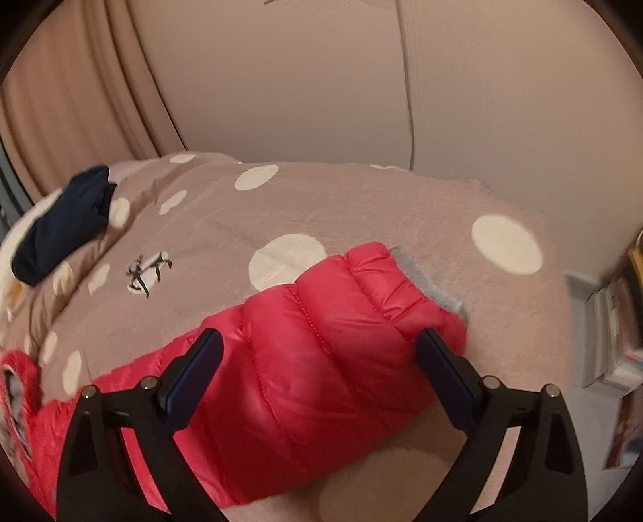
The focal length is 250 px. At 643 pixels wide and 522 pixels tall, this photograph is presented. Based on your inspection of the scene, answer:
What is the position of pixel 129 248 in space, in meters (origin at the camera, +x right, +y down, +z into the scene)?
(-0.316, -0.023, 0.319)

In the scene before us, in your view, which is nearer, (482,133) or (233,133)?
(482,133)

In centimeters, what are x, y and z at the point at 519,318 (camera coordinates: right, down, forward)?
(13.4, 3.8, 12.6)

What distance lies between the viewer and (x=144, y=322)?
0.199 meters

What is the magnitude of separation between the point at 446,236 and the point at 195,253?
0.255m

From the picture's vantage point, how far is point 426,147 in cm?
55.8

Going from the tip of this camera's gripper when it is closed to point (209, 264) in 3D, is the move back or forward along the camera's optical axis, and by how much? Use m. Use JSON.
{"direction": "forward", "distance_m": 0.107}

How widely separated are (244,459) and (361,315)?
0.314ft

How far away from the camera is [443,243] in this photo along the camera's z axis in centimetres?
18.8

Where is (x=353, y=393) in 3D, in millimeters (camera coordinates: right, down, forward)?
(15, 62, 106)

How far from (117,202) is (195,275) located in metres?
0.356

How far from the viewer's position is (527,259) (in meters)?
0.152

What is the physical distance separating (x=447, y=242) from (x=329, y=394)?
152 millimetres

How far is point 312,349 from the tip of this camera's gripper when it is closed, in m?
0.013

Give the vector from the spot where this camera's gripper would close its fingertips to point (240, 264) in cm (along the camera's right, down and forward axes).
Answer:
(-7.7, -3.5, 9.6)

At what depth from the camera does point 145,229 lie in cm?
34.7

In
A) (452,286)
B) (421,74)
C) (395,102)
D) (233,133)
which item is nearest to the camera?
(452,286)

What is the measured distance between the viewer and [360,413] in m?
0.102

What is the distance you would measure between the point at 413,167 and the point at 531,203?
34.9 cm

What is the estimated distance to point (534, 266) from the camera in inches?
5.73

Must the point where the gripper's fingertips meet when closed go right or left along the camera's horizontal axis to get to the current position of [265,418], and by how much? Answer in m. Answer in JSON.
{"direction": "left", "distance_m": 0.028}

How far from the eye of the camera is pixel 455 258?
17.5 centimetres

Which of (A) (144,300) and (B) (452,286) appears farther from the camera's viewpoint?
(A) (144,300)

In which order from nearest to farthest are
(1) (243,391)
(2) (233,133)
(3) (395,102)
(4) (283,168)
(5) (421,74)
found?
(1) (243,391) < (4) (283,168) < (5) (421,74) < (3) (395,102) < (2) (233,133)

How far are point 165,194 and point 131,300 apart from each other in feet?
0.909

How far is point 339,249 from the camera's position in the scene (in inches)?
8.25

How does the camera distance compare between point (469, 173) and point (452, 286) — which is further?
point (469, 173)
